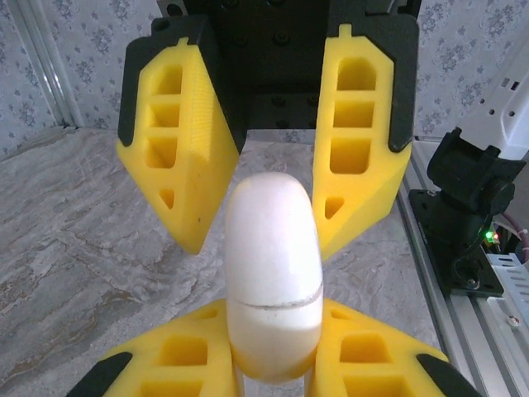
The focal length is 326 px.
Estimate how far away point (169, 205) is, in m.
0.098
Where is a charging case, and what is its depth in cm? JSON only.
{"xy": [273, 265], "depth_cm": 6.0}
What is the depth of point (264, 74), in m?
0.134
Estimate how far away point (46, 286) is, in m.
0.377
